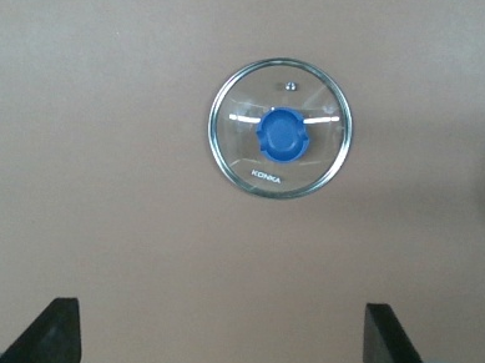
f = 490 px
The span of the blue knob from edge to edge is 5.3 centimeters.
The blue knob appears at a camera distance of 53.9 centimeters.
